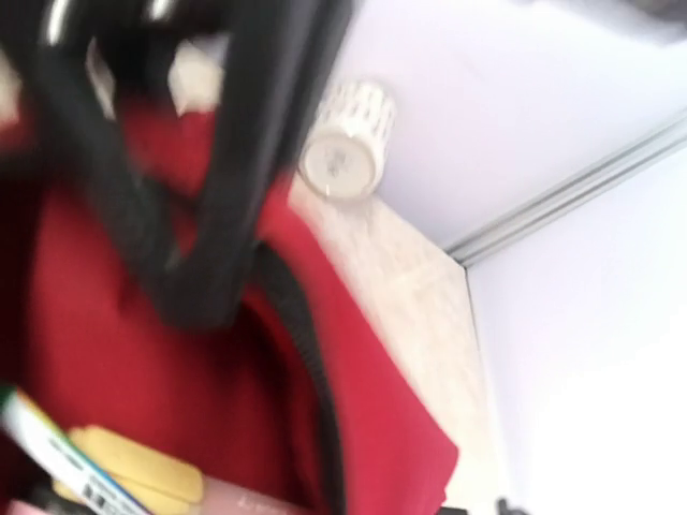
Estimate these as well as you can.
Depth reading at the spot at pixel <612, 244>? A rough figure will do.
63 cm

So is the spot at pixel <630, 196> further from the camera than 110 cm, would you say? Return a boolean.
False

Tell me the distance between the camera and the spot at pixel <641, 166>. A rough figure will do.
64 cm

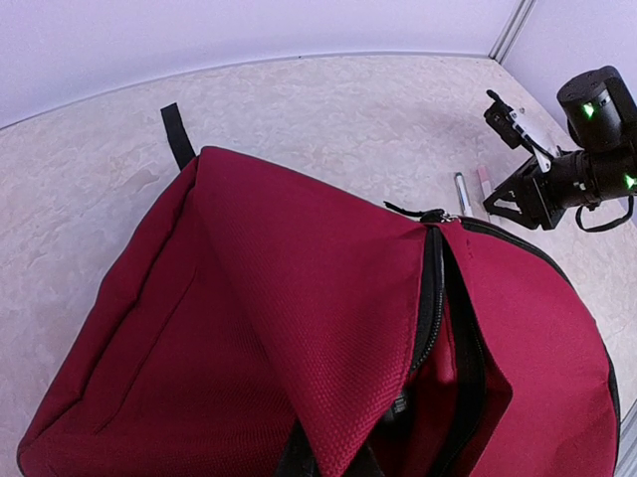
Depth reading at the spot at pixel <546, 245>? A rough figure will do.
41 cm

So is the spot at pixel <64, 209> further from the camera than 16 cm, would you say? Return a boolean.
True

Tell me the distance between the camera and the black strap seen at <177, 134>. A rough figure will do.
40 cm

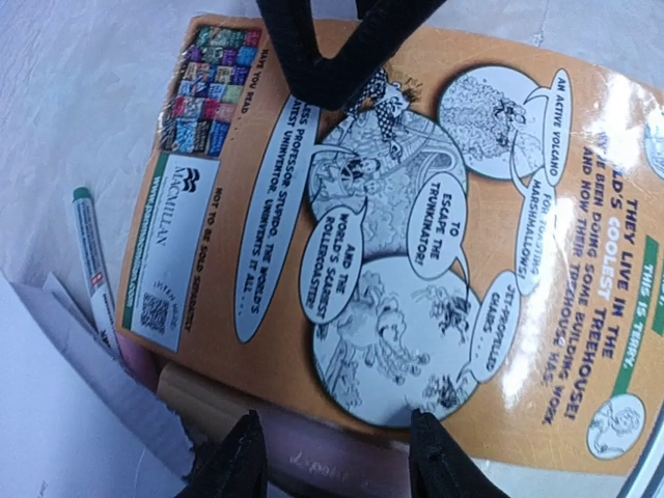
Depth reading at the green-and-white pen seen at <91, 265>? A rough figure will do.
14 cm

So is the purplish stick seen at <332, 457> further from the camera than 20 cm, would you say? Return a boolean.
False

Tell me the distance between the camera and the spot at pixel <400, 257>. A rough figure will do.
10 cm

